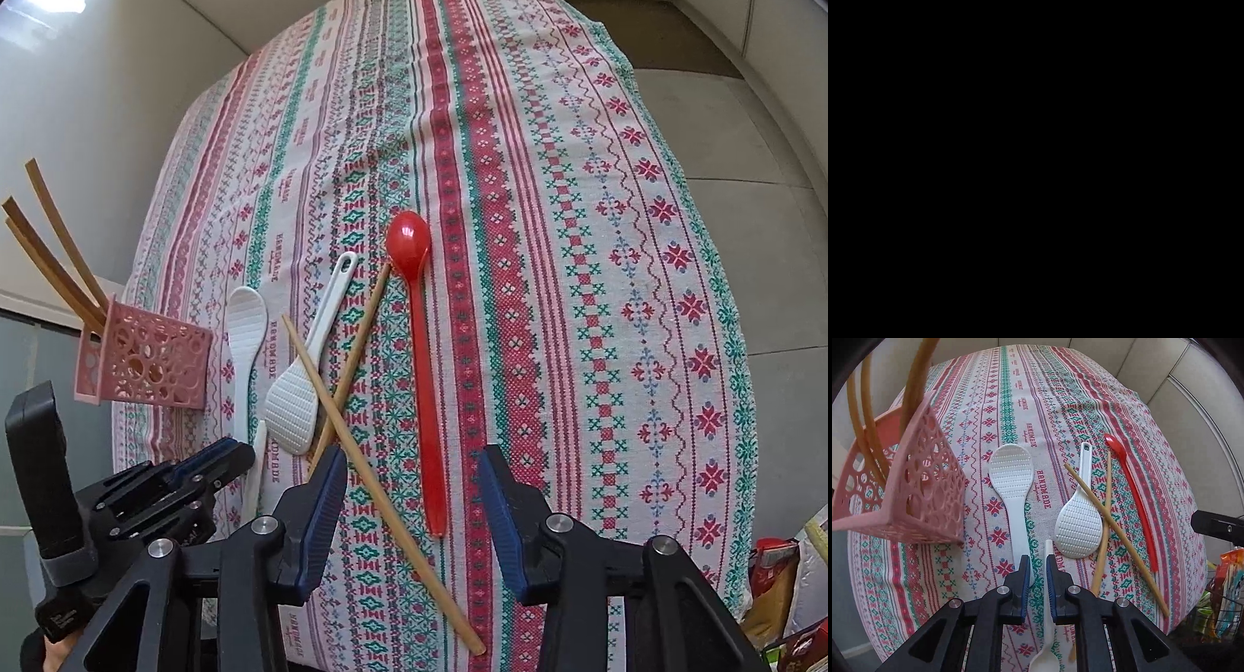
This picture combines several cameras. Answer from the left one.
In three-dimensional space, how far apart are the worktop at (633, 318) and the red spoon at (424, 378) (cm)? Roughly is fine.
Straight line: 11 centimeters.
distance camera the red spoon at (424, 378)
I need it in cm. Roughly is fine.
19 centimeters, roughly.
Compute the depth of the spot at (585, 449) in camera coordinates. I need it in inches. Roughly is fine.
Estimated at 6 inches.
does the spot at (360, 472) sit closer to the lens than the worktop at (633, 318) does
no
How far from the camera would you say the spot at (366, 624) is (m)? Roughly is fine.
I'd say 0.17 meters.
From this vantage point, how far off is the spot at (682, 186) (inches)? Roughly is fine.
6 inches.
